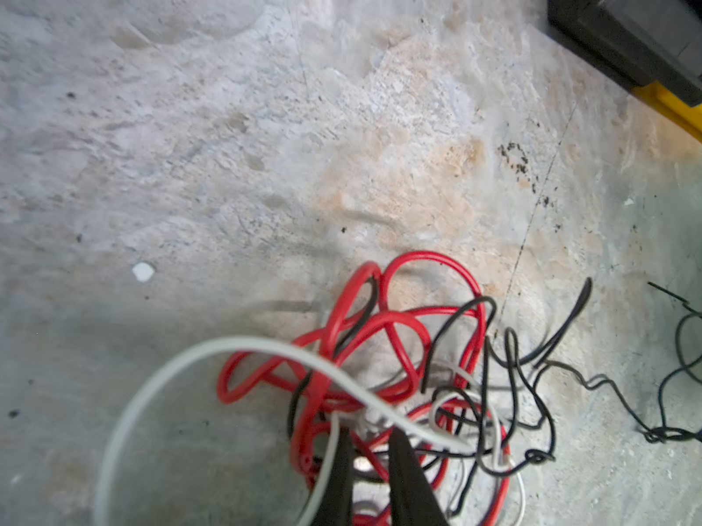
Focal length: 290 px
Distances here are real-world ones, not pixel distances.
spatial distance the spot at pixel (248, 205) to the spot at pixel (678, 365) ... 29.4 cm
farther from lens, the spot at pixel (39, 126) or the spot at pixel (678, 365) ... The spot at pixel (678, 365)
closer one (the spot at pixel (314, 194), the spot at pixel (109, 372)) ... The spot at pixel (109, 372)
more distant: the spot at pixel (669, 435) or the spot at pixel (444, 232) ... The spot at pixel (669, 435)
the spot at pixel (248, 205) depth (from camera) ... 10.1 cm
